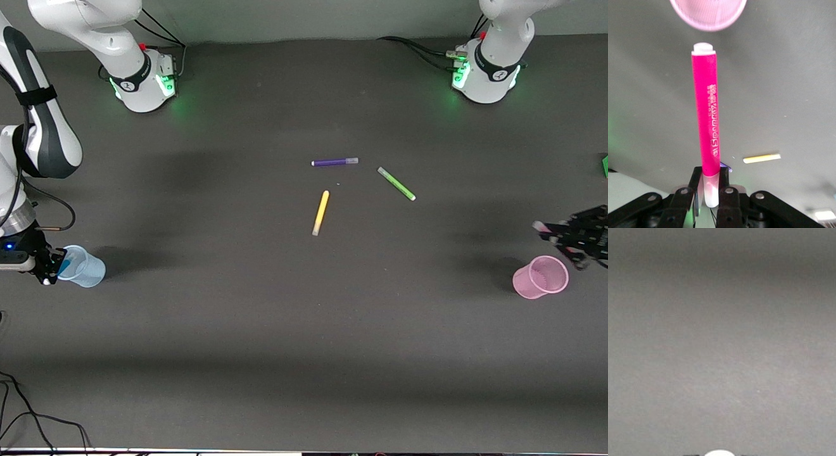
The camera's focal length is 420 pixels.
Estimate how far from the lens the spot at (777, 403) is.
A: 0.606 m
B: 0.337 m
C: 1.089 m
B
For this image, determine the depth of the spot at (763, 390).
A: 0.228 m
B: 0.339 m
B
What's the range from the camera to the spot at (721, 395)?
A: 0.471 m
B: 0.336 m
B
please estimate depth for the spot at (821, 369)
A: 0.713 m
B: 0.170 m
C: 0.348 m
C
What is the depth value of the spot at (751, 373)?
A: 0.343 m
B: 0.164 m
A
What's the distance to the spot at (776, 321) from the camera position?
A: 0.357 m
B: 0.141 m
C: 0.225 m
A
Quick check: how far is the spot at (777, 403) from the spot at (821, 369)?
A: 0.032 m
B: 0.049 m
B
